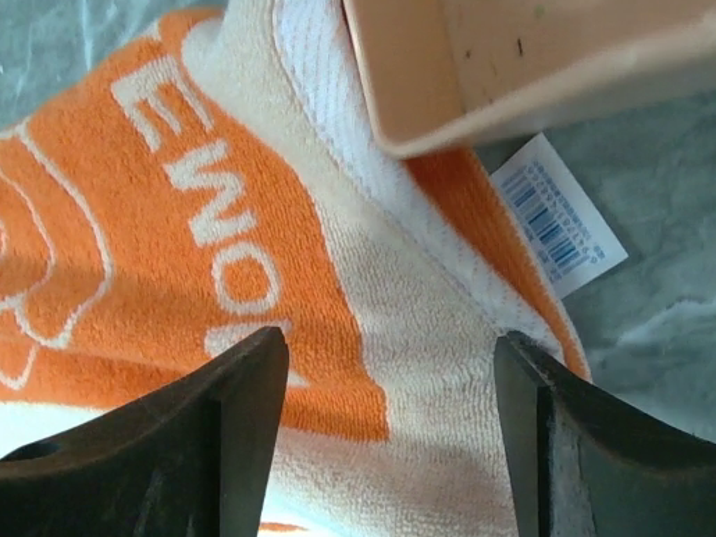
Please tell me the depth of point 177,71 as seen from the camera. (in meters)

The camera is 0.174 m from point 177,71.

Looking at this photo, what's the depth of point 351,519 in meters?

That's 0.169 m.

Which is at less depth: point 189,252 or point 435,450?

point 435,450

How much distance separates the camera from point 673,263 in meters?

Point 673,263 sits about 0.127 m away.

